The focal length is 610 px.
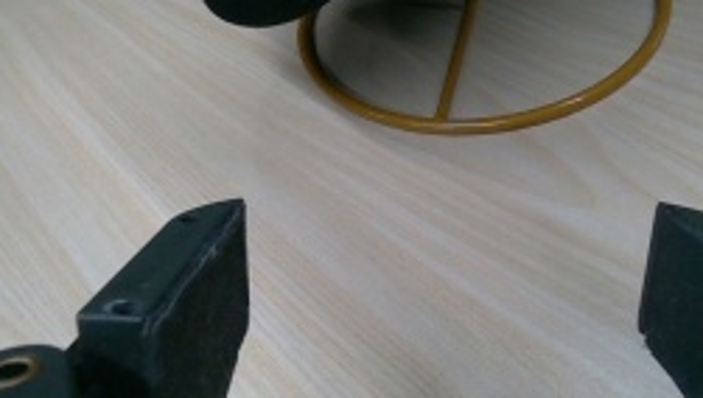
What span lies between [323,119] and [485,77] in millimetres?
66

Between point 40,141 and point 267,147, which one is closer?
point 267,147

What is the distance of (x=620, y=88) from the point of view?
21.9 centimetres

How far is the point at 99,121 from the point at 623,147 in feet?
0.709

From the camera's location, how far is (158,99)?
0.274m

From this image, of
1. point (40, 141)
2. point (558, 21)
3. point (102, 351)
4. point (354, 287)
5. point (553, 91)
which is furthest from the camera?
point (40, 141)

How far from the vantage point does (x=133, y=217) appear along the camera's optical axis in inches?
9.16

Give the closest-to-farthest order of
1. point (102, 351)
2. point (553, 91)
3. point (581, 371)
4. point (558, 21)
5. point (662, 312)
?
point (102, 351) → point (662, 312) → point (581, 371) → point (553, 91) → point (558, 21)

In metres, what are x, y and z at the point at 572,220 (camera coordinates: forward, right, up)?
(0.190, 0.071, -0.007)

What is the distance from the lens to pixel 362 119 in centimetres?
23.9

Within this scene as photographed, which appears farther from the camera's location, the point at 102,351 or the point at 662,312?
the point at 662,312

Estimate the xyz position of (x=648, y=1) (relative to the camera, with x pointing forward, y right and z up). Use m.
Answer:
(0.245, 0.124, 0.082)

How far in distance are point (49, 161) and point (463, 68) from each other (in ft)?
0.583

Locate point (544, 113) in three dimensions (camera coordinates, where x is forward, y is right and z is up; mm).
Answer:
(216, 70, 31)

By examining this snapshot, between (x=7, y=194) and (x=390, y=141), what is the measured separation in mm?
159

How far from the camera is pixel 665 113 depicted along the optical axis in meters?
0.208

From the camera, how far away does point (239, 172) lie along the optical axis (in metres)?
0.235

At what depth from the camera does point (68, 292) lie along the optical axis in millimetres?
216

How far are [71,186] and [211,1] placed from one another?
0.342 ft

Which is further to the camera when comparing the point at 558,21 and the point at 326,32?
the point at 326,32

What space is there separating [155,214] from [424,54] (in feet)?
0.410

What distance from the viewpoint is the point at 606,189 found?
0.636ft

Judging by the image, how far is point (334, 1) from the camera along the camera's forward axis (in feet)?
0.965
